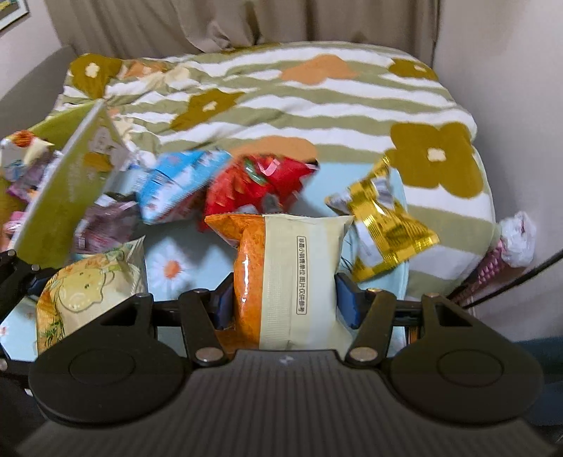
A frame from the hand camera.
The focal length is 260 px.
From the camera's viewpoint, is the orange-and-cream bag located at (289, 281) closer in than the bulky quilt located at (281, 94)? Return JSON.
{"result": true}
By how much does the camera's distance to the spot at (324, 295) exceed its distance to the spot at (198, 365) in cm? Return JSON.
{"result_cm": 6.4}
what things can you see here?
there are several crinkly wrappers in different colors, an open box with more stuff in it, a striped flowery bed cover and a black gripper.
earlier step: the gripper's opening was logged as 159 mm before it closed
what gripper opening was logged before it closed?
159 mm
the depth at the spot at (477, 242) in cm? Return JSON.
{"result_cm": 44.7}
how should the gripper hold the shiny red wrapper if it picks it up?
gently, so it doesn't get crushed
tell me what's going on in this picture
a black gripper is holding up a wrapper over a bed with a flowery cover, with more shiny wrappers lying around.
